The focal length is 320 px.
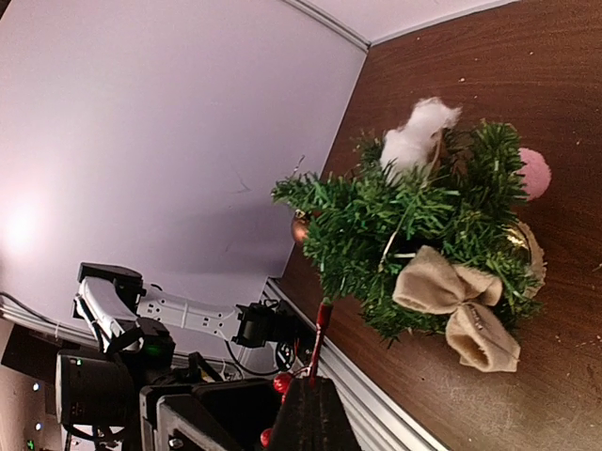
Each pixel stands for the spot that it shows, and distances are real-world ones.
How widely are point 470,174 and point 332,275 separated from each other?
0.118m

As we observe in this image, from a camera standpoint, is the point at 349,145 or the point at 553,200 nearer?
the point at 553,200

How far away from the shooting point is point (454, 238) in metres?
0.179

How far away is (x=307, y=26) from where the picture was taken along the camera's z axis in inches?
29.71

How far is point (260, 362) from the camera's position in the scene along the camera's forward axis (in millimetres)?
767

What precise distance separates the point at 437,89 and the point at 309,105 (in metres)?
0.372

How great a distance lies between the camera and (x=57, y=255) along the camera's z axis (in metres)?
0.602

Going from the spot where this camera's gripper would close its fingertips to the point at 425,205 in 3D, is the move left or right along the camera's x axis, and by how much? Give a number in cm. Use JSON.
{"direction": "right", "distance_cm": 6.4}

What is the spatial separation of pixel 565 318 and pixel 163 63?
0.858 m

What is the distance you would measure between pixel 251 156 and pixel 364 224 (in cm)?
60.6

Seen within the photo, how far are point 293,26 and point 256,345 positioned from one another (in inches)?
30.81

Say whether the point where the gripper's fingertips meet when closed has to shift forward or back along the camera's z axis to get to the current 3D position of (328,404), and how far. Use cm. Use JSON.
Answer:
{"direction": "back", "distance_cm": 1.7}

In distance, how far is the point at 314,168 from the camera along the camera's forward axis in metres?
0.845

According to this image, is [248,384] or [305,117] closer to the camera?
[248,384]

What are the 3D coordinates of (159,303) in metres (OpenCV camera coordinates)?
(-0.257, 0.140, 0.510)

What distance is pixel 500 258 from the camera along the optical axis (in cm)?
16.1

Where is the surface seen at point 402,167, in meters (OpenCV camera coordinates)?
(0.060, -0.034, 0.189)

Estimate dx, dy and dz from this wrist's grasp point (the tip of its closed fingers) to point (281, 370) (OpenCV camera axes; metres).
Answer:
(-0.056, 0.277, 0.575)

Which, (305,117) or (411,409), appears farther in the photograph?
(305,117)

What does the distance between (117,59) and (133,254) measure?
46.3 centimetres

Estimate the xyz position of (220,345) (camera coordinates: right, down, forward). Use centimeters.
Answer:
(-24.0, 34.5, 83.8)

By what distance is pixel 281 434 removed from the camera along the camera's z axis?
6.3cm

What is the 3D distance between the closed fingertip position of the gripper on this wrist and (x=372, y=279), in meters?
0.119

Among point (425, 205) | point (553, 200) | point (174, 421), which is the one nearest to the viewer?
point (174, 421)

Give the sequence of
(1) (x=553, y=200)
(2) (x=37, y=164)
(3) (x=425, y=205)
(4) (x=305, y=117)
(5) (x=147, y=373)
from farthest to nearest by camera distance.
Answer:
(4) (x=305, y=117) → (2) (x=37, y=164) → (1) (x=553, y=200) → (5) (x=147, y=373) → (3) (x=425, y=205)

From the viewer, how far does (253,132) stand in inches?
29.86

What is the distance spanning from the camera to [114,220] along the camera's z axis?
0.654 metres
